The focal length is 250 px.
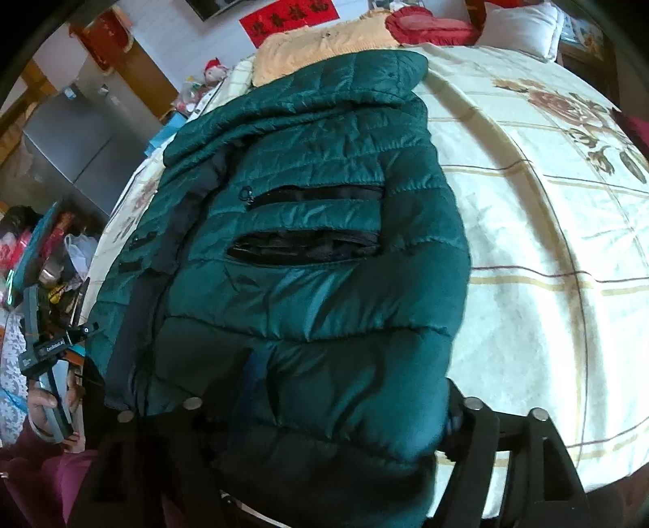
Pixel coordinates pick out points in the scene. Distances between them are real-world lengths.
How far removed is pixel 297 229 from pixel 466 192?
11.7 centimetres

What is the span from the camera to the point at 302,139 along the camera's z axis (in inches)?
8.41

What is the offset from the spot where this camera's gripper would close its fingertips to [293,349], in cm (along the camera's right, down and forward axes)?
(-1.6, -0.8, -2.0)

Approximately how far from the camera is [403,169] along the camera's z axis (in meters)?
0.139

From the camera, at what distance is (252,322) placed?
0.412 ft

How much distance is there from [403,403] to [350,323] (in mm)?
40

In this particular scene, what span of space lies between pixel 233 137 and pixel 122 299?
23.9 centimetres

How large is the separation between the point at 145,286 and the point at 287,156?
176 mm

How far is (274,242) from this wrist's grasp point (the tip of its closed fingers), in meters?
0.075

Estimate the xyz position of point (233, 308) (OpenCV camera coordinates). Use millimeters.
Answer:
(-53, 13, 136)

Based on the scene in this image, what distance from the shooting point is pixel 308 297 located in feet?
0.385

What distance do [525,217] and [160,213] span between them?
398 mm

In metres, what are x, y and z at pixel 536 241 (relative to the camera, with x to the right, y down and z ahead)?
(0.125, -0.026, 0.109)

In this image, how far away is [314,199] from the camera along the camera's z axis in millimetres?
156

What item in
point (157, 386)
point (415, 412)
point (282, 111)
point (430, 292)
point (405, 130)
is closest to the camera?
point (415, 412)

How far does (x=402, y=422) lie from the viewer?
7.0 centimetres

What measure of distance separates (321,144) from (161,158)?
78.9 cm

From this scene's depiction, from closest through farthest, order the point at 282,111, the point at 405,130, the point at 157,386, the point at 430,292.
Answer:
the point at 430,292 < the point at 157,386 < the point at 405,130 < the point at 282,111

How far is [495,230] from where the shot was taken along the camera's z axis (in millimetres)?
123

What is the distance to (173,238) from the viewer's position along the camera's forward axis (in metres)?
0.213

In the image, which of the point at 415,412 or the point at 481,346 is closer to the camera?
the point at 415,412

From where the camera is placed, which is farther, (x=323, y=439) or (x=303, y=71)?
(x=303, y=71)

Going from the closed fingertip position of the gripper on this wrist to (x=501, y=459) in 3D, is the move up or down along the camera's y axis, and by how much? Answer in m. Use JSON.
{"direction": "down", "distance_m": 0.044}

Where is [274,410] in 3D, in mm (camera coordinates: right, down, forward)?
(-22, 53, 95)

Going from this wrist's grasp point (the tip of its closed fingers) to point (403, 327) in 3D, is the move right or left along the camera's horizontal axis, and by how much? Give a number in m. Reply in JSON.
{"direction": "right", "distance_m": 0.028}

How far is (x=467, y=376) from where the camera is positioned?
0.100 m
